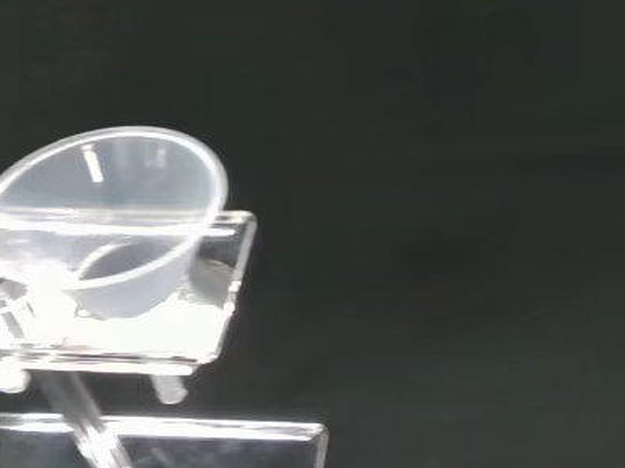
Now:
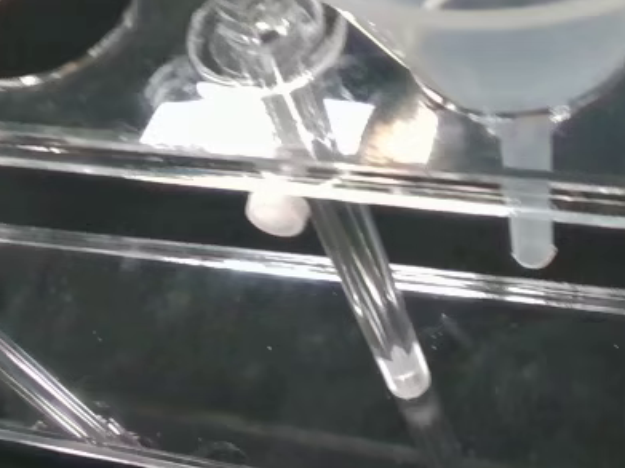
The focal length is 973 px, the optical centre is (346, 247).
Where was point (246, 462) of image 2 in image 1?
out of view
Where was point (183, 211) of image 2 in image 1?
out of view
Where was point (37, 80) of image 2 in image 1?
out of view
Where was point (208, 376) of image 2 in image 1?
out of view
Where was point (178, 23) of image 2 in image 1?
out of view
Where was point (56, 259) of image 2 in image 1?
out of view
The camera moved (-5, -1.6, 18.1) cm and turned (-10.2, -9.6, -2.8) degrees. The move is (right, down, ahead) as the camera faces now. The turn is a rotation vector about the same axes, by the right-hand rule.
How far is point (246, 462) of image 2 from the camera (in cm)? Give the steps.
Same point in image 1: out of view, so can't triangulate
Depth by eye ~ 34.5 cm
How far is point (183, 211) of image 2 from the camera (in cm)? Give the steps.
Same point in image 1: out of view, so can't triangulate
Depth by eye ~ 42.2 cm
